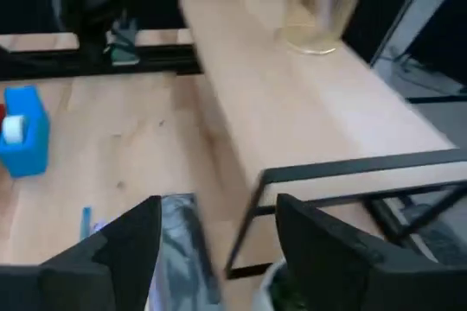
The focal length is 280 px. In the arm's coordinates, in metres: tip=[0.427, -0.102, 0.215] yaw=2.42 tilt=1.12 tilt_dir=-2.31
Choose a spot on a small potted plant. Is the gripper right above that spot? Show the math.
Small potted plant: at (278, 297)
Spot straight below the gripper: below the picture
Error right in the picture ≈ 0.064 m
Error up in the picture ≈ 0.011 m
Picture right, in the arm's axes = (cos(yaw), sin(yaw)) = (cos(2.42), sin(2.42)) = (-0.751, 0.661)
Picture up, in the arm's axes = (-sin(yaw), cos(yaw)) = (-0.661, -0.751)
Move = error right · picture right + error up · picture up = 0.064 · (-0.751, 0.661) + 0.011 · (-0.661, -0.751) = (-0.055, 0.034) m
Goal = tip + move = (0.427, -0.102) + (-0.055, 0.034) = (0.372, -0.068) m
Length of the move = √((-0.055)² + 0.034²) = 0.065 m
Lined up (within 0.02 m)? 0.065 ≥ 0.02, so no
